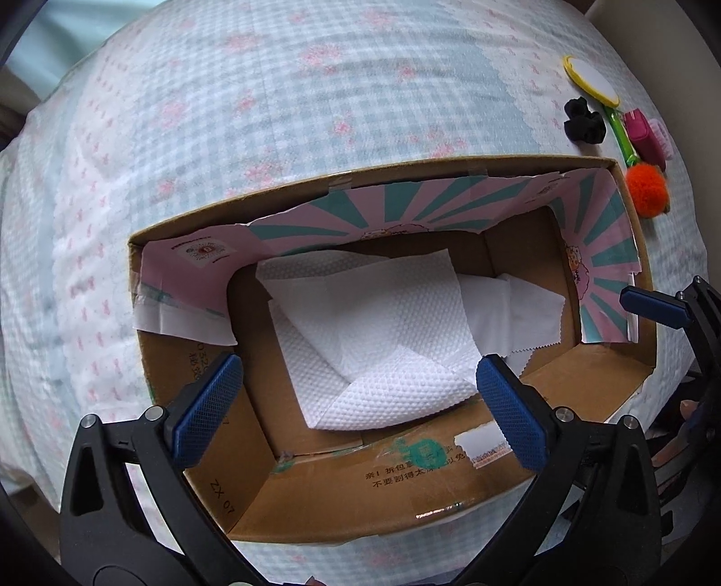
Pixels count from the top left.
straight-line distance the open cardboard box located at (383, 505) to the bedspread located at (316, 90) (inches)	12.8
straight-line distance point (548, 122) to point (409, 86) (inches)	6.9
straight-line distance point (343, 302) to point (347, 114) (inches)	6.6
straight-line distance point (208, 314) to point (181, 371) (inches)	1.9
further back: point (181, 371) or the bedspread located at (316, 90)	bedspread located at (316, 90)
point (347, 114) observed depth (inches)	8.8
the open cardboard box located at (383, 505) camera depth (inches)	4.4
